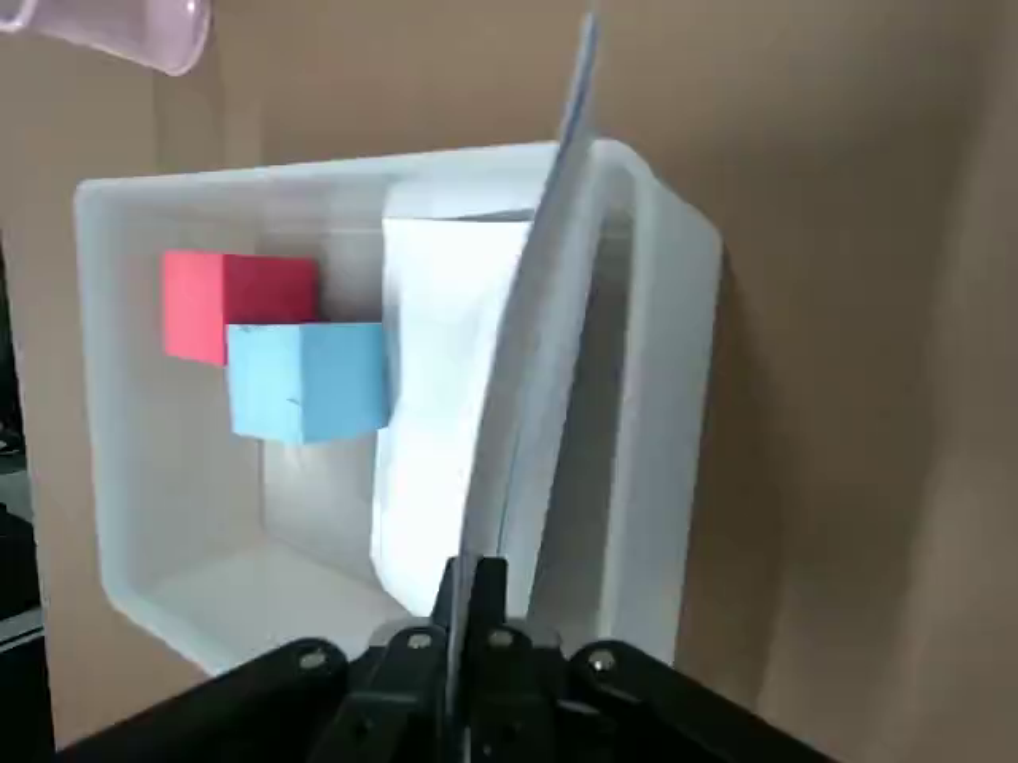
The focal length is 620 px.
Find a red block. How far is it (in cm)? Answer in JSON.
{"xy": [234, 302], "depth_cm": 33.1}
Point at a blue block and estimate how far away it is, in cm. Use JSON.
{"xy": [310, 382], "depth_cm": 30.2}
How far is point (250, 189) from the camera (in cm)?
26.4
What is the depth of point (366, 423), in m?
0.336
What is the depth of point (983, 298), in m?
0.198
